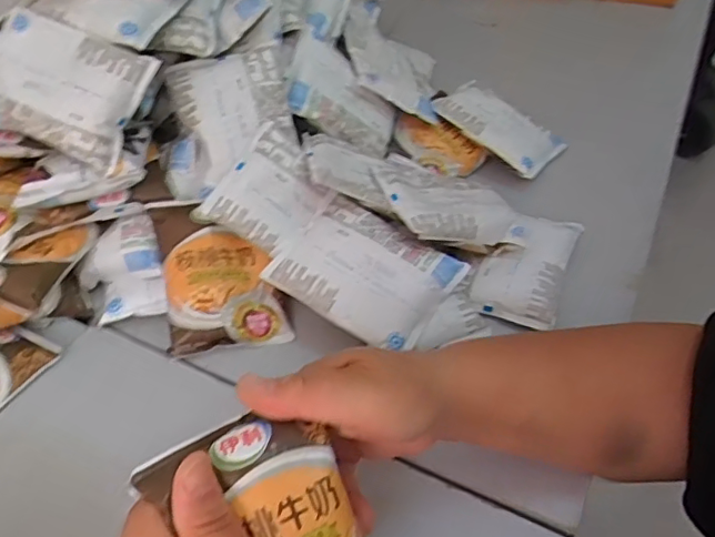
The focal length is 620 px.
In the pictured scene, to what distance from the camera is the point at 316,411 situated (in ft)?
0.990

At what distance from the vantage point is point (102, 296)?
0.537m

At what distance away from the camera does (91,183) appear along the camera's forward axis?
470 mm

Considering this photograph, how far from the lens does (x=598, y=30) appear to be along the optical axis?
0.971 metres

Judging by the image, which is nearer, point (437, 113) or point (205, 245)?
point (205, 245)

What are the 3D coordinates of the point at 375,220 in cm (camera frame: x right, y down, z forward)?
(1.5, -3.9, 49.8)

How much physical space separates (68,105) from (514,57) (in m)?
0.769

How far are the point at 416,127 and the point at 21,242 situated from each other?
1.208ft

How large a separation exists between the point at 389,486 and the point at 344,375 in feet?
0.440

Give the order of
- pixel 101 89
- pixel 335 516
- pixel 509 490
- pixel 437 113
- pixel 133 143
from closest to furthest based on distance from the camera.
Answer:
pixel 335 516, pixel 509 490, pixel 101 89, pixel 133 143, pixel 437 113

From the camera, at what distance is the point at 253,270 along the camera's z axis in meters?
0.506

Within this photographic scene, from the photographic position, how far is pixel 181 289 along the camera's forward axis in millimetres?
479

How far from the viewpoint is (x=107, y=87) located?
1.494ft

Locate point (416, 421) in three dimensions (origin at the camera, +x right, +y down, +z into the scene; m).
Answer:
(0.030, 0.077, 0.316)

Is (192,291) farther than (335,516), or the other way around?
(192,291)

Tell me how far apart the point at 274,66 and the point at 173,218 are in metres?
0.154

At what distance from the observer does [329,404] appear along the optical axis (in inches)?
11.92

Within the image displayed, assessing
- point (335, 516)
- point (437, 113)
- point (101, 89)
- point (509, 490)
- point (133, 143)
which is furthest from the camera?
point (437, 113)

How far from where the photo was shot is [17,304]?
0.458 m

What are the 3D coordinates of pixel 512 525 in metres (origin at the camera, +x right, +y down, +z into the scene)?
(0.097, 0.161, 0.390)

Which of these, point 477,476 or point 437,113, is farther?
point 437,113

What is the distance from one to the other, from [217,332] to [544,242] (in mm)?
281

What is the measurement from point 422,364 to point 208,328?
0.681ft
